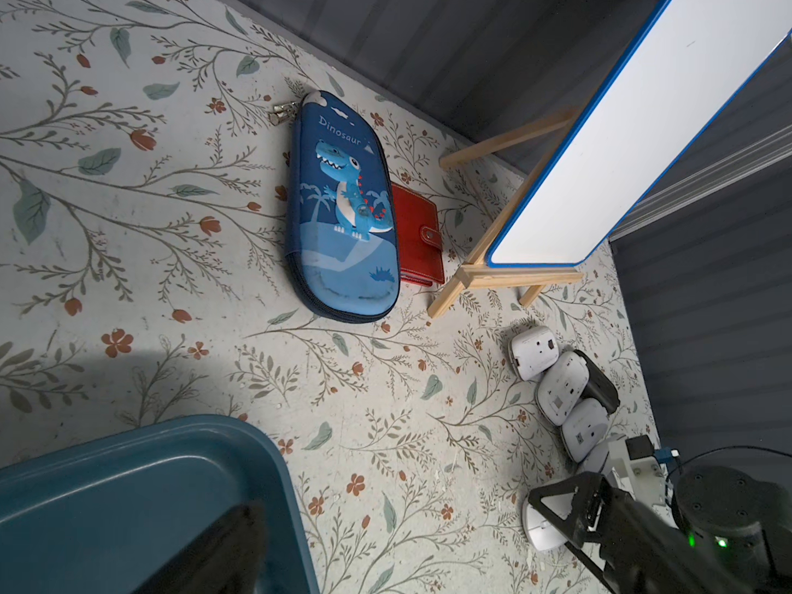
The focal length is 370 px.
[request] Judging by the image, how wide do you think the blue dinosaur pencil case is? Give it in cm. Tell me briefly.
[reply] About 10.4 cm, judging by the image.
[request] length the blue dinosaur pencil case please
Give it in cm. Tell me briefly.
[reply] It measures roughly 21.9 cm.
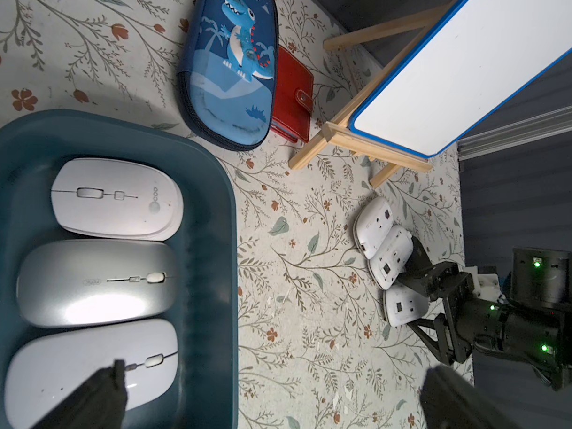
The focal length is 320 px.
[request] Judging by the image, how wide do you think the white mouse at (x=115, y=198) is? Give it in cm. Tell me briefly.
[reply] About 5.6 cm, judging by the image.
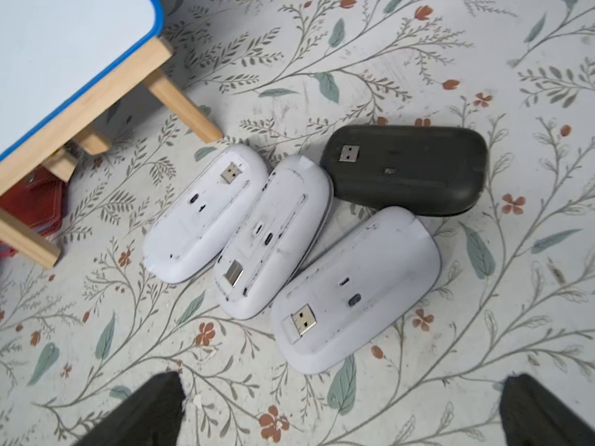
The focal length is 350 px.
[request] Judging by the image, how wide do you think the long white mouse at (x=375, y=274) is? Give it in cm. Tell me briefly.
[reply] About 5.6 cm, judging by the image.
